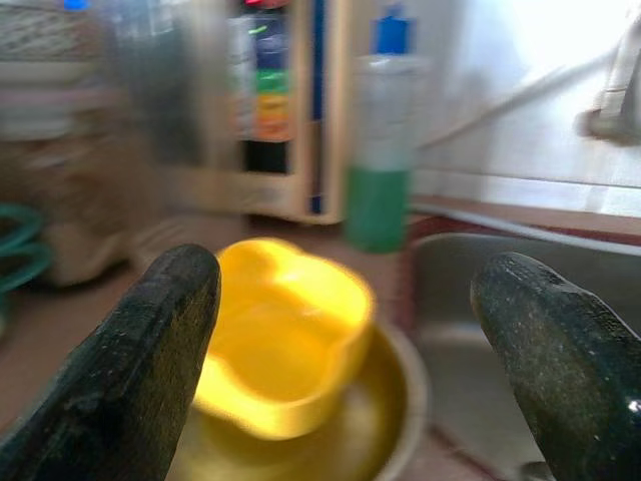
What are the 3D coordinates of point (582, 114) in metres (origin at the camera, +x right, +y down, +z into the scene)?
(0.302, -0.147, 0.462)

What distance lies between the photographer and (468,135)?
49.6cm

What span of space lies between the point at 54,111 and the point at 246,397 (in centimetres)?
22.9

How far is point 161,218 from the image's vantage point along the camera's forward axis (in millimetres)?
299

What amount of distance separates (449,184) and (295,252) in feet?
1.084

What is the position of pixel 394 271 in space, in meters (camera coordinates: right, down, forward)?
(0.063, 0.027, 0.355)

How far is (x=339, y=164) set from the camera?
0.361 meters

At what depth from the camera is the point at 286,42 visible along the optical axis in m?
0.327

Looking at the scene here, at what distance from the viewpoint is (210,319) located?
3.69 inches

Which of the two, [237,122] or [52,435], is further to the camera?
[237,122]

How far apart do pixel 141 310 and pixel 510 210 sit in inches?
19.93

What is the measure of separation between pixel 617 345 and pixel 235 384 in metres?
0.137

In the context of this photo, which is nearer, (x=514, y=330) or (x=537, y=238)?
(x=514, y=330)

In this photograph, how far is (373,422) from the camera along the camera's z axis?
0.197 meters

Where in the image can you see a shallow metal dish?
(392,431)

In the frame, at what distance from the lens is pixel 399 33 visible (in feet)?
1.048

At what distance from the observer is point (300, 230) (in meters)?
0.410

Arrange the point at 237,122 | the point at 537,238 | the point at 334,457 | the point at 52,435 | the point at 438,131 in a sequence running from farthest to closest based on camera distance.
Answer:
the point at 438,131
the point at 537,238
the point at 237,122
the point at 334,457
the point at 52,435
